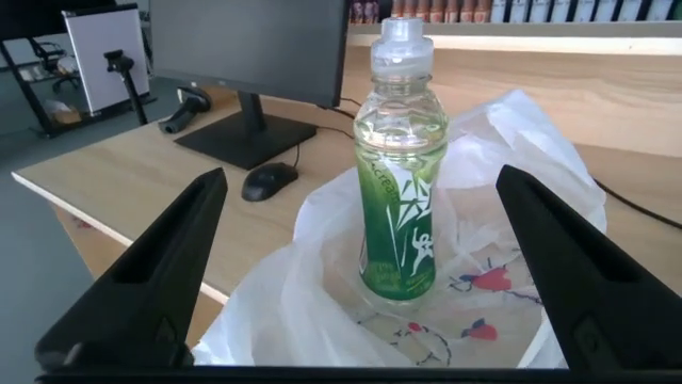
Query: Need to know how much deeper the spot at pixel 298,162 is than the white plastic shopping bag seen at 512,139. No need to be exact. Reply in plain English.
Result: Along the optical axis, the spot at pixel 298,162 is offset behind the white plastic shopping bag seen at 512,139 by 10 in.
Query: Need to know how much deeper the spot at pixel 350,214 is than the green label seen at 402,171. No need to be exact. Reply in plain English.
Result: Along the optical axis, the spot at pixel 350,214 is offset behind the green label seen at 402,171 by 3 in.
Query: Need to know how much deeper the spot at pixel 223,133 is than the spot at pixel 261,20. No need to be exact. Reply in plain English.
Result: Along the optical axis, the spot at pixel 223,133 is offset behind the spot at pixel 261,20 by 6 in.
